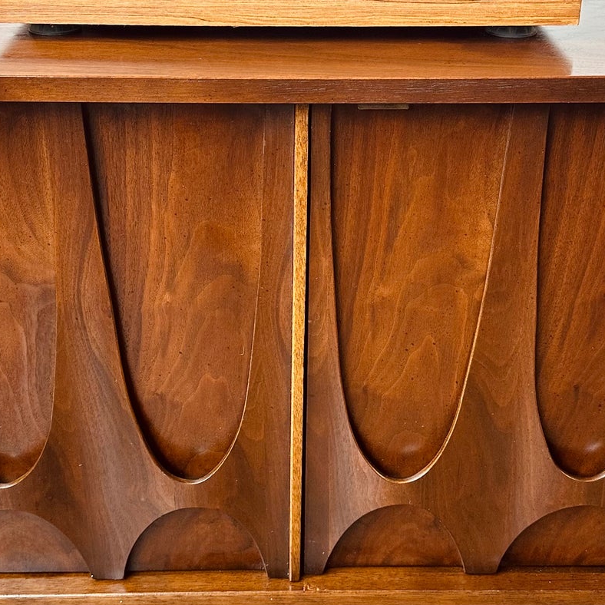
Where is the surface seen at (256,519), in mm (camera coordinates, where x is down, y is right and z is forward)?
(258, -56, 1271)

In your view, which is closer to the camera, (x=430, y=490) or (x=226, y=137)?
(x=226, y=137)

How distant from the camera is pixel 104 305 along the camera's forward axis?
114cm

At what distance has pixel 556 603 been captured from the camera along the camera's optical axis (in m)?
1.31

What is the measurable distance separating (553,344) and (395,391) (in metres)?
0.19

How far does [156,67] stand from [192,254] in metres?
0.21

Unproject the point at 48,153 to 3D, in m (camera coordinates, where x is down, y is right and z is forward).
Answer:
(-0.15, -0.26, 1.06)

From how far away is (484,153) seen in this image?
1.08 metres

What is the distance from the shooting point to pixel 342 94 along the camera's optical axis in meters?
1.00

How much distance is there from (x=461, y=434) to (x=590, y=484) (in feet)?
0.57

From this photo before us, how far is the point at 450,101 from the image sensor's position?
3.30 ft

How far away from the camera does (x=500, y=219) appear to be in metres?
1.10

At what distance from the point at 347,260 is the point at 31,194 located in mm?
339

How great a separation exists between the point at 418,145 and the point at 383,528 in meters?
0.49

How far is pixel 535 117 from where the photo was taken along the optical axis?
1.05 metres

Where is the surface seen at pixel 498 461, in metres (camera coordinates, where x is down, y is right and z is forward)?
(0.18, 0.23, 1.24)

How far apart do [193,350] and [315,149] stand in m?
0.27

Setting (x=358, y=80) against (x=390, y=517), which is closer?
(x=358, y=80)

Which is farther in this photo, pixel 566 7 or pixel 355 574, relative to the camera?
pixel 355 574

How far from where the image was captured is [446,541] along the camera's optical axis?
1.31 m

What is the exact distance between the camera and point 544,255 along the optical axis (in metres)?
1.13
